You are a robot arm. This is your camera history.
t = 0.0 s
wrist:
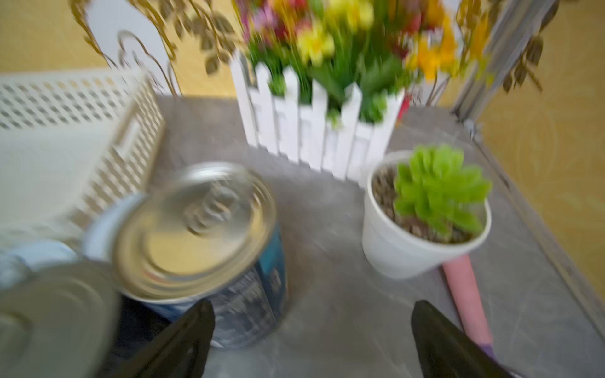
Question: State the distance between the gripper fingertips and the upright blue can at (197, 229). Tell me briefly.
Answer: Around 0.065m, I'd say.

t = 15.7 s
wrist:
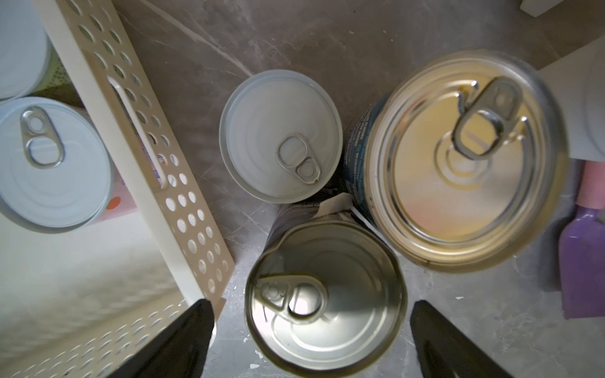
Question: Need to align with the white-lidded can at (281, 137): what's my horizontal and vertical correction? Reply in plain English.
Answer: Needs 0.017m to the left and 0.056m up to point at the white-lidded can at (281, 137).

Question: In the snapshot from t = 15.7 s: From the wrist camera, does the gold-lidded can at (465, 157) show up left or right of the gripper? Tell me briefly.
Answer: Should be right.

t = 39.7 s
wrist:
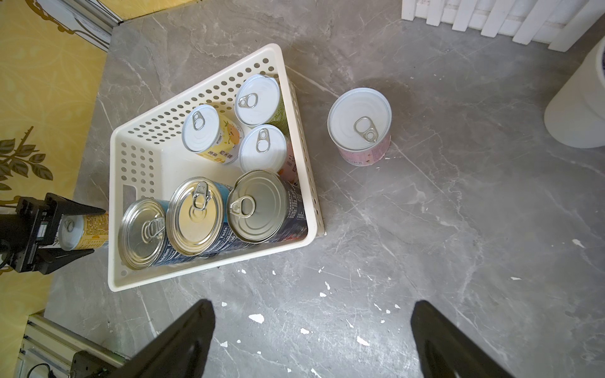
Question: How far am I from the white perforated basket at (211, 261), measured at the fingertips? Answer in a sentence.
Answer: I estimate 0.216m.

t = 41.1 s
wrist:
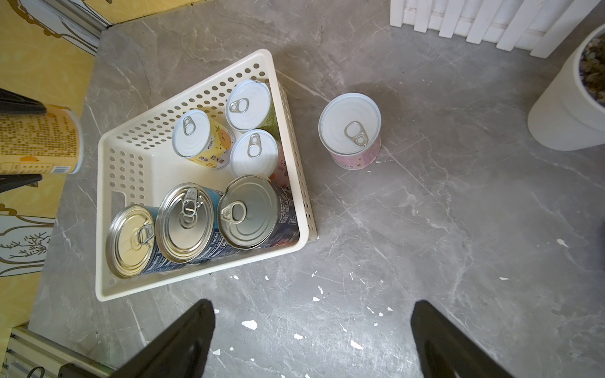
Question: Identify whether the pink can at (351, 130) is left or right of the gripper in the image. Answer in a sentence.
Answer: It's right for the pink can at (351, 130).

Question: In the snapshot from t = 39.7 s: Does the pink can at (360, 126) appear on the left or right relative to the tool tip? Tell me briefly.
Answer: Should be right.

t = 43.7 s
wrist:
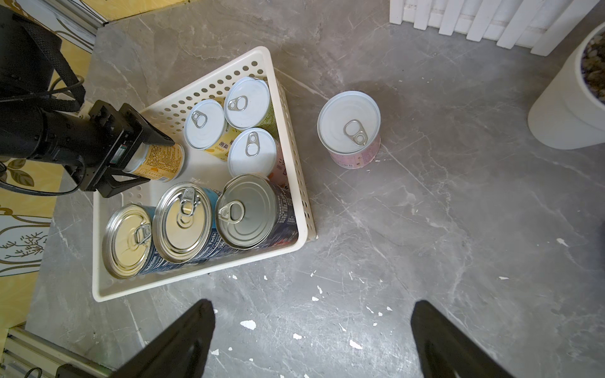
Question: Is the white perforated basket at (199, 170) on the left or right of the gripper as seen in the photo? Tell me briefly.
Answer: Left, I think.

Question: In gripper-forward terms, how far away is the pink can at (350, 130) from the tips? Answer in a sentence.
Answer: The pink can at (350, 130) is 0.194m ahead.

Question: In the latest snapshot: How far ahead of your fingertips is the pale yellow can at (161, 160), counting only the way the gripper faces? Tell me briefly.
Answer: 0.272m ahead.

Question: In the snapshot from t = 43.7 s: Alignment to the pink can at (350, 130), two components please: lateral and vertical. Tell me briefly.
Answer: Roughly 0.050m to the right and 0.034m up.

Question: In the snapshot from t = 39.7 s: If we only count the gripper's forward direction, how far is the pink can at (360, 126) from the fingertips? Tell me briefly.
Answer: Approx. 0.197m.

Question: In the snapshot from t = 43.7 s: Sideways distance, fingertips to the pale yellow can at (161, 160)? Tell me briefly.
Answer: 0.244m to the left, roughly.

